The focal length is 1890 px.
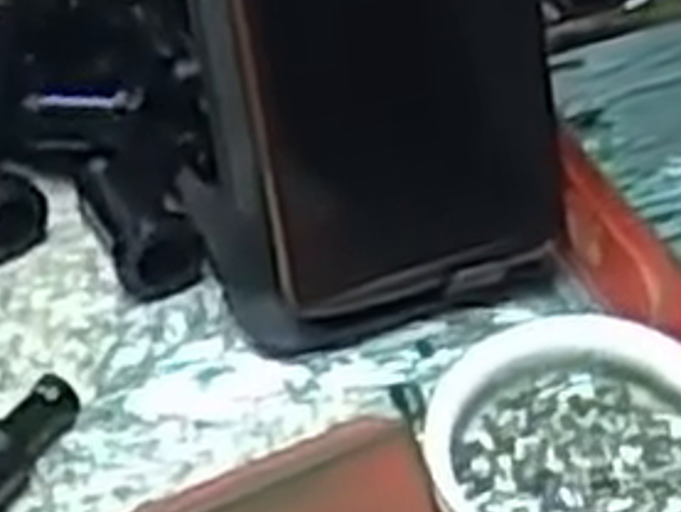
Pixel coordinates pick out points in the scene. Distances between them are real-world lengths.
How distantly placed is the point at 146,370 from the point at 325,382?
4.9 centimetres

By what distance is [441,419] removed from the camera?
45.5 centimetres

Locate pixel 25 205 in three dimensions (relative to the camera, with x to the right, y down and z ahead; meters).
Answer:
(-0.088, -0.014, 0.531)

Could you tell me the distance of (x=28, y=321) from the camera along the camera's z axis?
51.8cm

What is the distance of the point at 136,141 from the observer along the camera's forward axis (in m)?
0.537

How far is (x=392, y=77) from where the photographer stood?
60.8cm

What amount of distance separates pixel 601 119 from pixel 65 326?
6.13 inches

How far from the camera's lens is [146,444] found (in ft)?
1.594

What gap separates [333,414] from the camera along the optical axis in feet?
1.599

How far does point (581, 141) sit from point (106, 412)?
14.4 centimetres

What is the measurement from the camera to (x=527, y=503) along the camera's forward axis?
45.3 centimetres

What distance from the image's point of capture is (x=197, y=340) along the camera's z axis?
0.511 meters

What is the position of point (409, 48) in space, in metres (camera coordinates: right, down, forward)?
(0.022, -0.066, 0.601)

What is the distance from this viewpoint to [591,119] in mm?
509

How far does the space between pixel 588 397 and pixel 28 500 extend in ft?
0.469

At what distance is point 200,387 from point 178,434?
17mm

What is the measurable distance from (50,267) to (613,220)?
0.160 m

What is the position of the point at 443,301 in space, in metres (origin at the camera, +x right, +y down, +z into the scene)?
(0.027, 0.012, 0.497)
